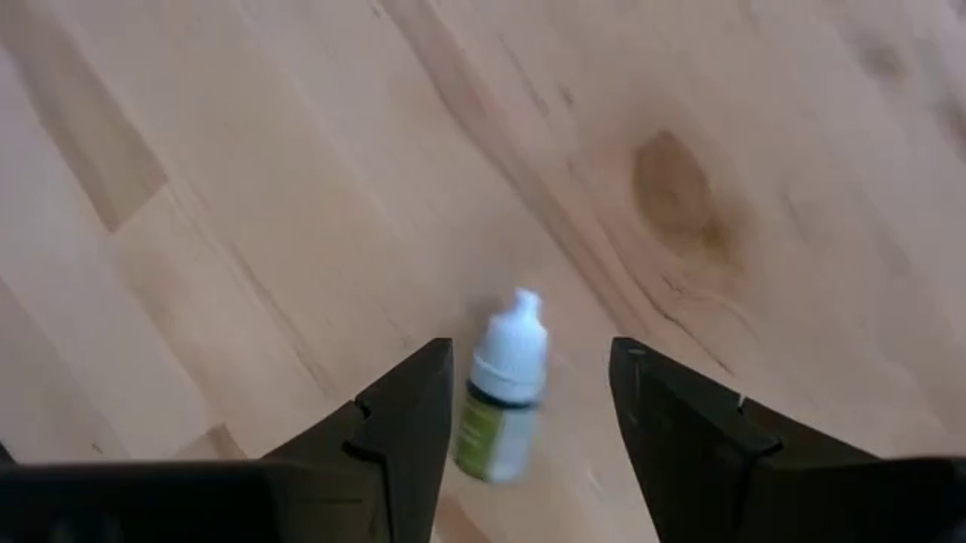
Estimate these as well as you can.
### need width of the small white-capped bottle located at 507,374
0.8 in

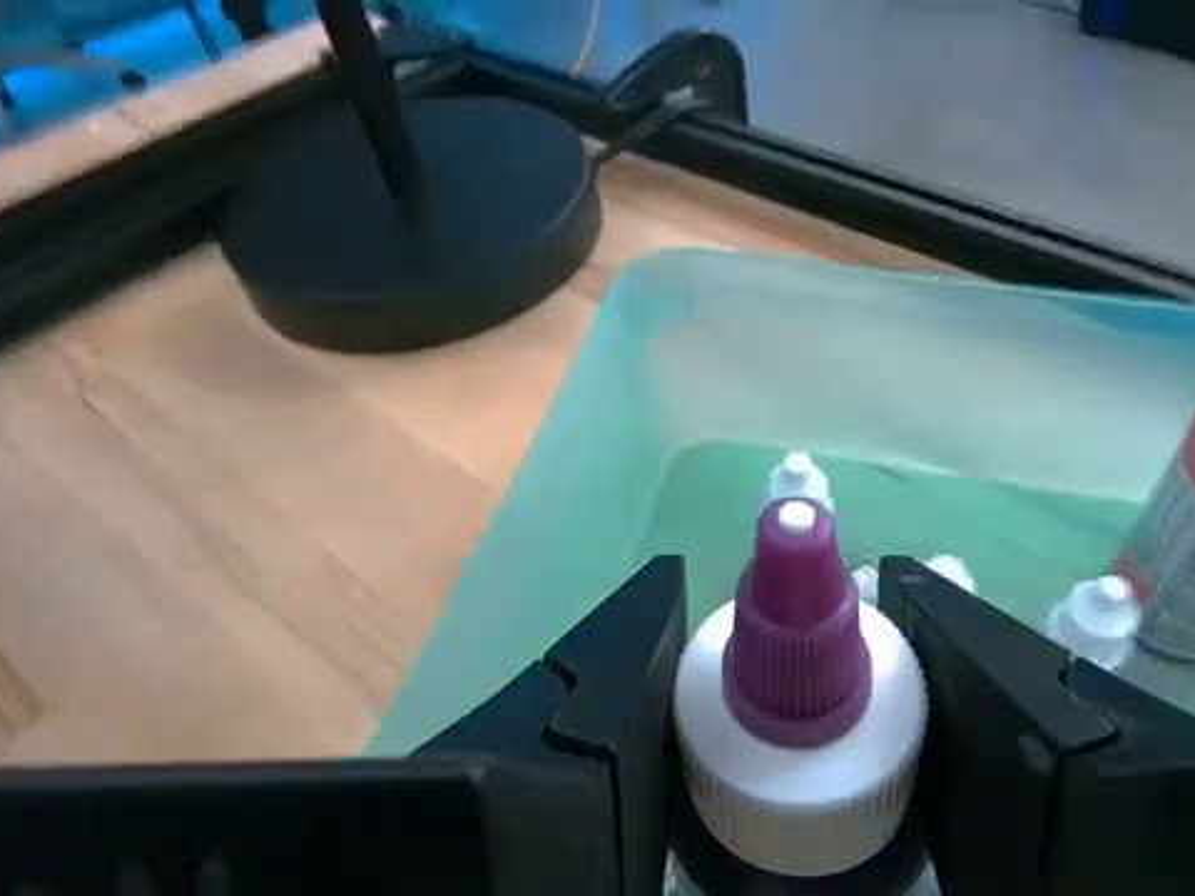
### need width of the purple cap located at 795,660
0.5 in

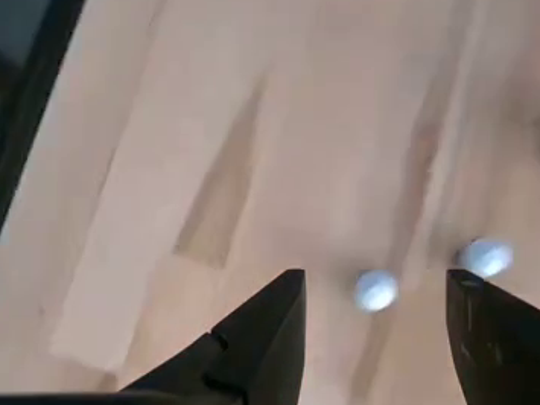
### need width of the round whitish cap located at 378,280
0.7 in

